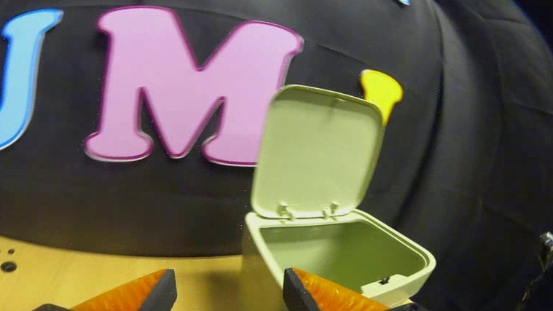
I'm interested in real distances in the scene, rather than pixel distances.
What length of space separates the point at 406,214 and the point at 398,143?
0.28 meters

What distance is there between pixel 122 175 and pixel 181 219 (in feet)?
0.52

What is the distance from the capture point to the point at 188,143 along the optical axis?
1.226 feet

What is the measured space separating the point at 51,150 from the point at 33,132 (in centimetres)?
5.5

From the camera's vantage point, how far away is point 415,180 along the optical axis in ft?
2.05

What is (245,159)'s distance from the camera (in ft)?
1.38

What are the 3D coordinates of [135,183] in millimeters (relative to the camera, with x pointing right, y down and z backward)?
(-251, 55, -361)

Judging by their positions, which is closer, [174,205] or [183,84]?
[183,84]

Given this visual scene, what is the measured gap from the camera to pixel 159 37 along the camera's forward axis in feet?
0.98

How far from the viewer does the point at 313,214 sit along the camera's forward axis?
1.032 feet

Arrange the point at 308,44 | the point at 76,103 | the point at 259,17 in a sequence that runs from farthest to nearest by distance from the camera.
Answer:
the point at 308,44 > the point at 259,17 > the point at 76,103

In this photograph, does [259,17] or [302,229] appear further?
[259,17]

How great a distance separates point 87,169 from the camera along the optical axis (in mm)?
311

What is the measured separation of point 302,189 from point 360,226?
0.13 metres

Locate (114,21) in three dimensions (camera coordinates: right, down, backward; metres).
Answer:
(-0.244, -0.264, -0.255)

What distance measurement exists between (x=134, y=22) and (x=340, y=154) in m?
0.39

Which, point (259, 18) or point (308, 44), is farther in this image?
point (308, 44)

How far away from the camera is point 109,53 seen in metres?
0.27

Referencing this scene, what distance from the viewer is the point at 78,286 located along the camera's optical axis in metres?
0.28

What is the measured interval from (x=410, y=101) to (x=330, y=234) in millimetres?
432

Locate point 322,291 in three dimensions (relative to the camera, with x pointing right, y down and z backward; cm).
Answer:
(3.1, 8.6, -11.1)

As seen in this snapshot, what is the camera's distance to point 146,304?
0.08m

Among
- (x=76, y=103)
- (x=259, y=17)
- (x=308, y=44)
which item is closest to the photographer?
(x=76, y=103)
